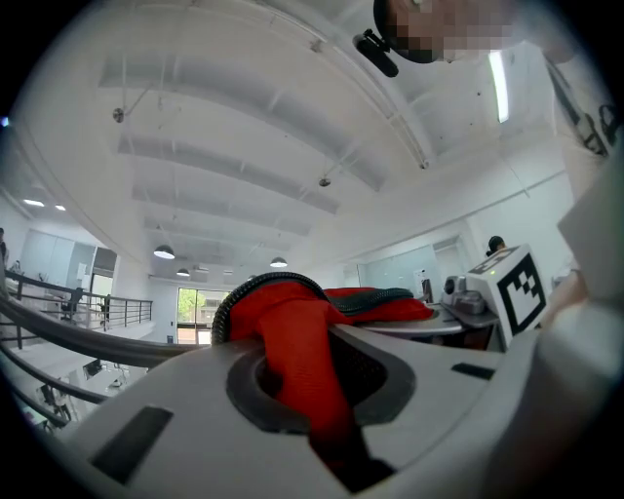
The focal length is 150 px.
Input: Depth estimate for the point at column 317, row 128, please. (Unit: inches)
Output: 81.5in
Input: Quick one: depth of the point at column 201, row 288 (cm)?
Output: 583.4cm
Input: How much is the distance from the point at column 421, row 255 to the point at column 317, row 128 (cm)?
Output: 451.1cm
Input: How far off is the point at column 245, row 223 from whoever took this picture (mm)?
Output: 4472mm
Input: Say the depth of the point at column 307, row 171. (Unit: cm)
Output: 305.2cm
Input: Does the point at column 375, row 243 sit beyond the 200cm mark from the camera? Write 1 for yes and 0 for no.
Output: 1
